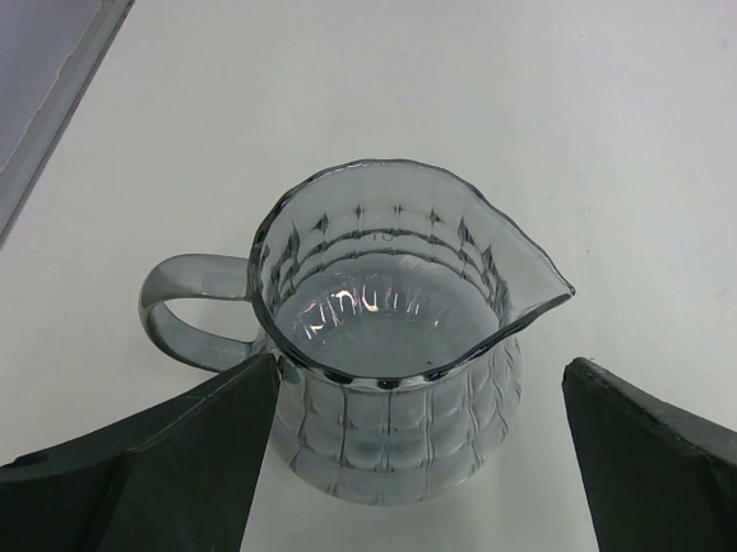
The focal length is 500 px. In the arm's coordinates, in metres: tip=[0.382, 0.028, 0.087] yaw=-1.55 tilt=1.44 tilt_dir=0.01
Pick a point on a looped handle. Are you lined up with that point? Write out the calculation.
Looped handle: pixel (208, 277)
Spot straight below the gripper: (412, 441)
Gap right in the image: about -0.065 m
Gap up in the image: about 0.025 m
Image right, in the arm's axes = (cos(yaw), sin(yaw)) = (cos(-1.55), sin(-1.55)) = (0.021, -1.000)
Image up, in the arm's axes = (-sin(yaw), cos(yaw)) = (1.000, 0.021)
Move = gap right * image right + gap up * image up = -0.065 * (0.021, -1.000) + 0.025 * (1.000, 0.021) = (0.024, 0.066) m
Target = tip + move = (0.382, 0.028) + (0.024, 0.066) = (0.406, 0.094) m
Distance to move = sqrt(0.024^2 + 0.066^2) = 0.070 m
Lined up (within 0.02 m)? 0.070 >= 0.02, so no
